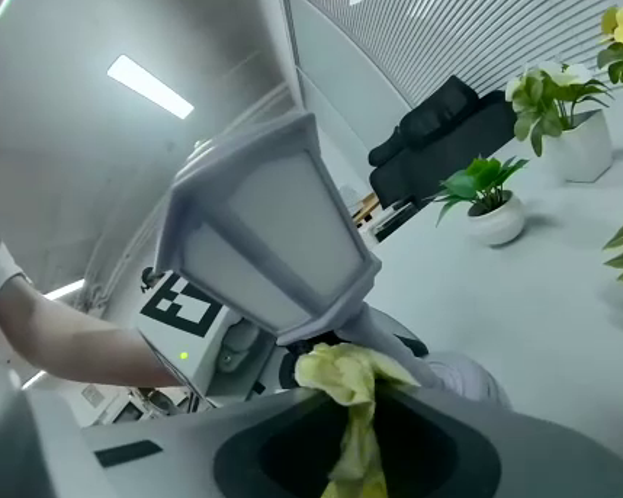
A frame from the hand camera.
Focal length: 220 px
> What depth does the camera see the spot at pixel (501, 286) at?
13.9 cm
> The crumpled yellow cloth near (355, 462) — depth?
7.4 cm
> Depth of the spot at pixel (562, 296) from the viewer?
8.5 cm
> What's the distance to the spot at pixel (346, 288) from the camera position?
7.2 cm
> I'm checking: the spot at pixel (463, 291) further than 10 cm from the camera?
yes
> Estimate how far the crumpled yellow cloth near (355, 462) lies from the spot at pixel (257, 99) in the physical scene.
393.4 cm
